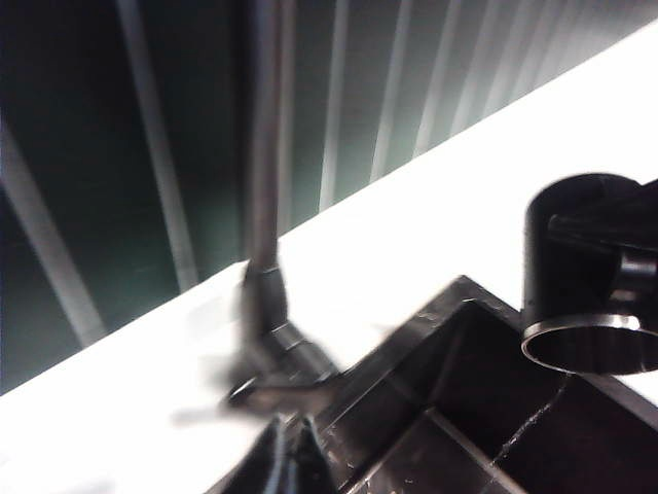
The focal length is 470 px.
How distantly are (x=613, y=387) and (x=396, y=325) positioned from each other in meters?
0.199

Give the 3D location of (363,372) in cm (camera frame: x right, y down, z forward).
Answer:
(2.2, 10.7, 40.3)

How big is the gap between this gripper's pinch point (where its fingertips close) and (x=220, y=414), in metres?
0.299

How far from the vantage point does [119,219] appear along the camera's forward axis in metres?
0.293

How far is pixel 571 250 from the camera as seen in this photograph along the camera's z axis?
284mm

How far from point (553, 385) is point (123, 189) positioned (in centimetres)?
41.2

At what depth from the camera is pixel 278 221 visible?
0.874 ft

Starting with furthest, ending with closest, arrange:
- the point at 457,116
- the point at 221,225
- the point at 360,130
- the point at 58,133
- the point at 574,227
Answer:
1. the point at 457,116
2. the point at 360,130
3. the point at 221,225
4. the point at 574,227
5. the point at 58,133

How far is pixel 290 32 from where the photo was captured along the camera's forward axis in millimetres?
308

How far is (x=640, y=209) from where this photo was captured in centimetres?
24.5

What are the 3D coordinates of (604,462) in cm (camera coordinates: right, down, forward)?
(25.5, 20.6, 44.9)

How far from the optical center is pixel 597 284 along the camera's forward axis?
10.53 inches

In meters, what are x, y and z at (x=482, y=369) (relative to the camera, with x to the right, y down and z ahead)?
(0.156, 0.132, 0.506)

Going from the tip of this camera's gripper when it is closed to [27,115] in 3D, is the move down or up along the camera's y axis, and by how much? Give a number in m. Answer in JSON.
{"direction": "up", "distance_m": 0.100}

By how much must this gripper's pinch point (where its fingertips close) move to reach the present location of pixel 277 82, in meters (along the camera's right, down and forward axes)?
(-0.018, -0.112, 0.116)

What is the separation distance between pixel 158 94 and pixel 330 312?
26.1cm

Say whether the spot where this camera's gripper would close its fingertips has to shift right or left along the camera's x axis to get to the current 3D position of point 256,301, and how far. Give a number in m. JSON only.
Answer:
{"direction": "left", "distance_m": 0.044}

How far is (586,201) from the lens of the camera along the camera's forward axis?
300 mm

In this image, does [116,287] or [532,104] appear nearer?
[116,287]

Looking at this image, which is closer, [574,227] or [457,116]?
[574,227]

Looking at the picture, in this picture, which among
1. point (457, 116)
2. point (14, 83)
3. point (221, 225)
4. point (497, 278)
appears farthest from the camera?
point (457, 116)

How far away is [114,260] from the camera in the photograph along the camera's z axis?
0.308m

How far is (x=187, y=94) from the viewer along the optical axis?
0.276 meters

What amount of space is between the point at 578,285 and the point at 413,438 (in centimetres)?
37.1

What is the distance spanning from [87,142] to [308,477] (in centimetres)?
23.3

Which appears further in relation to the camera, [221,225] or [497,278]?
[497,278]

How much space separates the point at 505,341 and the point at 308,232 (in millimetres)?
224
